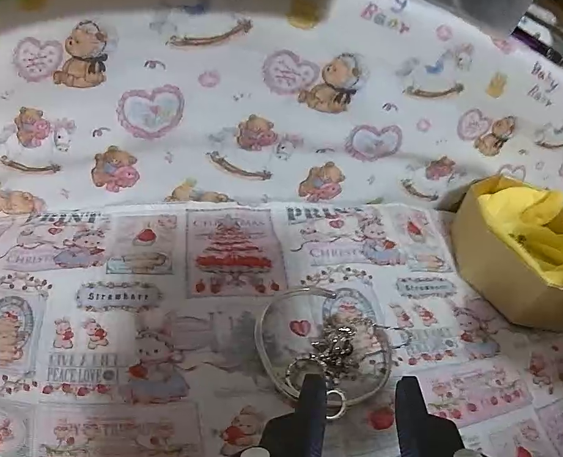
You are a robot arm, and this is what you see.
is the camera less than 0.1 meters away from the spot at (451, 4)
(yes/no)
No

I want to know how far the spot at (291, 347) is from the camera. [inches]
Around 6.7 inches.

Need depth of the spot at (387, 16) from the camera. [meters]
Roughly 0.168 meters.

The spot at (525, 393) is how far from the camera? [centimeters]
Approximately 16.2 centimeters.

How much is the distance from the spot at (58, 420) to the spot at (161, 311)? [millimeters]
Best guess: 72 millimeters.

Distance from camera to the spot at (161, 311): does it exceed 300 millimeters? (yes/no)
No

